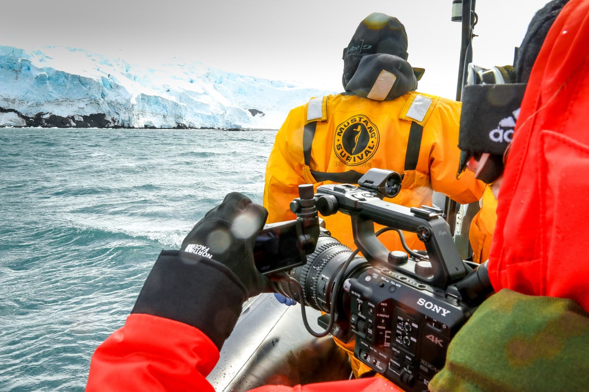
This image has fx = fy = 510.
Query: Planning a pinch grasp on the black glove: how wide is it?
Result: About 111 mm, judging by the image.
Query: What's nearer the camera in this picture, the camera lens or the black glove?
Result: Pretty sure it's the black glove.
Query: How far back from the lens is the camera handle @ (393, 218)?
Result: That's 656 mm.
